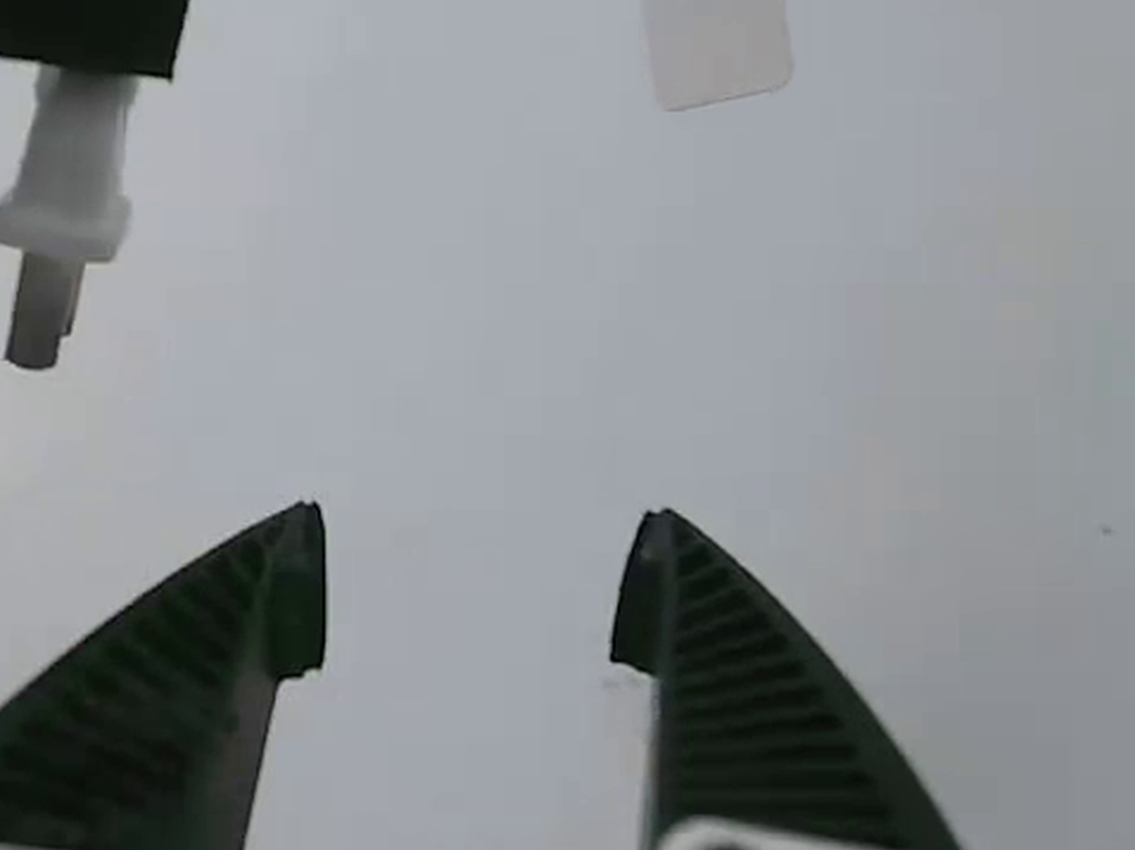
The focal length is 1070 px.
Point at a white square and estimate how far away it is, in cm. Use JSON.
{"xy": [720, 29], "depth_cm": 43.1}
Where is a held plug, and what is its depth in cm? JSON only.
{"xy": [62, 214], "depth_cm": 11.3}
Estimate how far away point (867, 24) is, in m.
0.41
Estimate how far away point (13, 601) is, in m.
0.62
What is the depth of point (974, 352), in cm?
40.5
